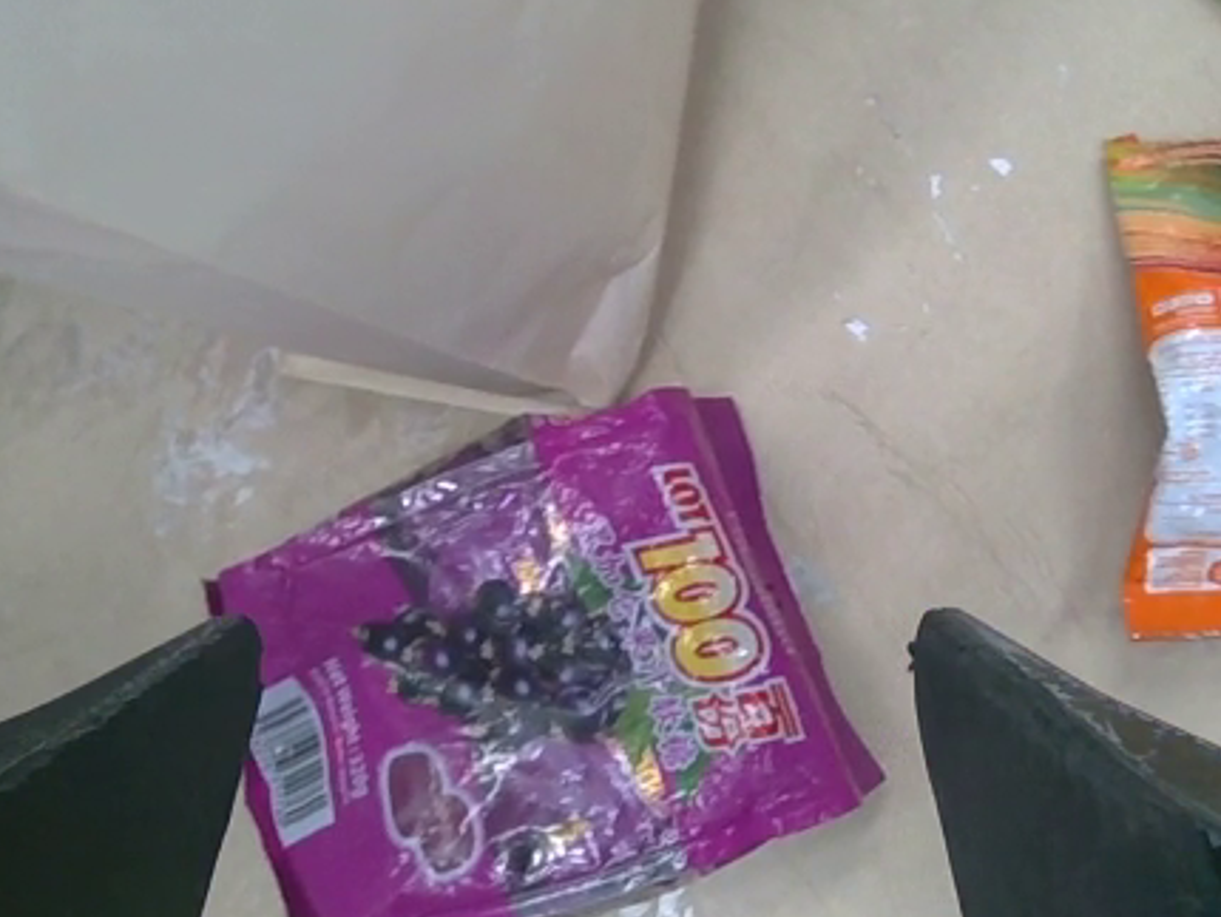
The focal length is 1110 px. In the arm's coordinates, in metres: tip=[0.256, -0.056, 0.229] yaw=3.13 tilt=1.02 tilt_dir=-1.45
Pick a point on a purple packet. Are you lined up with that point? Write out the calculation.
Purple packet: pixel (532, 685)
Spot straight below the gripper: (724, 645)
Error right in the picture: about -0.055 m
Error up in the picture: about -0.011 m
Picture right, in the arm's axes = (cos(yaw), sin(yaw)) = (cos(3.13), sin(3.13)) = (-1.000, 0.012)
Picture up, in the arm's axes = (-sin(yaw), cos(yaw)) = (-0.012, -1.000)
Move = error right * picture right + error up * picture up = -0.055 * (-1.000, 0.012) + (-0.011) * (-0.012, -1.000) = (0.055, 0.010) m
New position = tip + move = (0.256, -0.056) + (0.055, 0.010) = (0.311, -0.046) m
Length of the move = sqrt(0.055^2 + 0.010^2) = 0.056 m
Lined up (within 0.02 m)? 0.056 >= 0.02, so no
